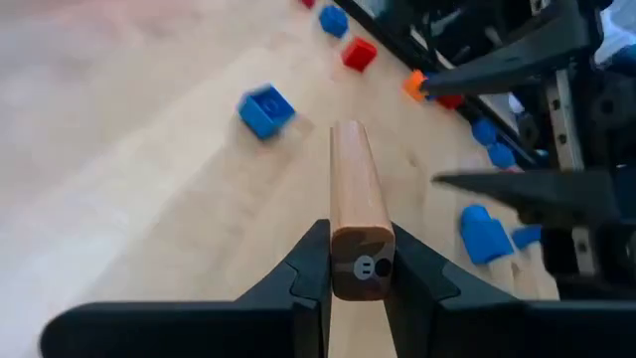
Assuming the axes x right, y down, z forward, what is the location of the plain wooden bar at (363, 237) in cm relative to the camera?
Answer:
[1.1, 1.4, 8.3]
